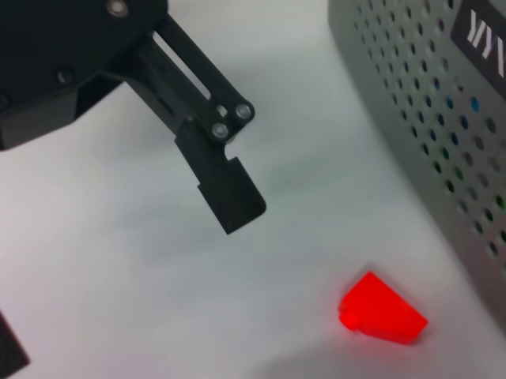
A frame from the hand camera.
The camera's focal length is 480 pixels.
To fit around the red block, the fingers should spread 0.022 m.
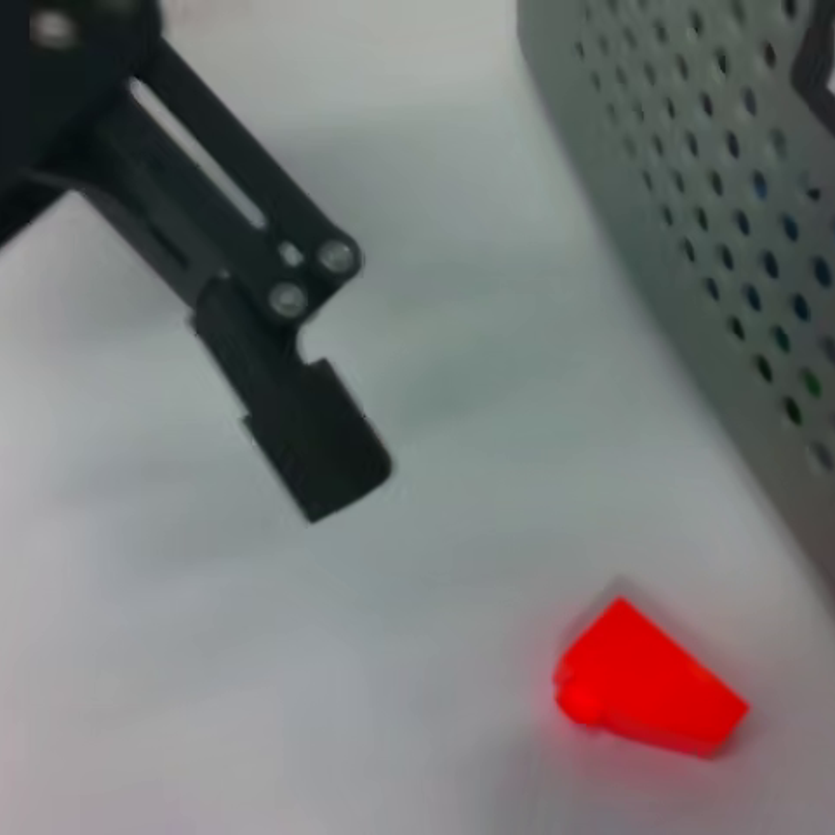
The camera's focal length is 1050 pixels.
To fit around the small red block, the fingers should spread 0.021 m.
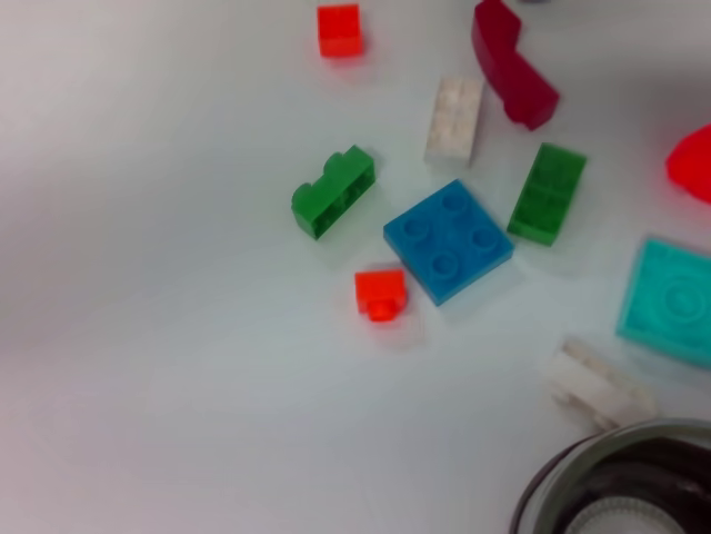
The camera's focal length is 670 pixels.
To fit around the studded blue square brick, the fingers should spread 0.031 m.
